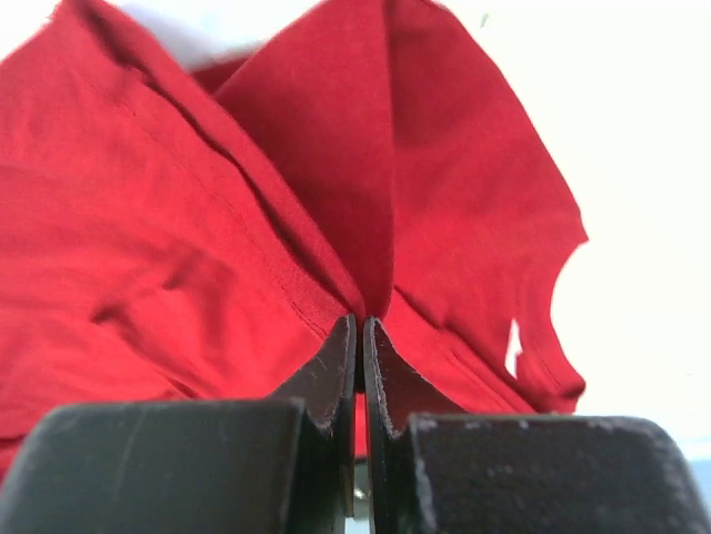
Of pixel (678, 436) and pixel (658, 162), the one nearer the lens is pixel (658, 162).
The estimated depth of pixel (651, 278) from the camera is 27.0 cm.
Checking pixel (167, 62) against pixel (100, 224), the one with less depth is pixel (167, 62).
The distance between the camera and pixel (460, 166) comes out to 23.2 cm.
The photo places pixel (39, 296) at a depth of 27.7 cm.
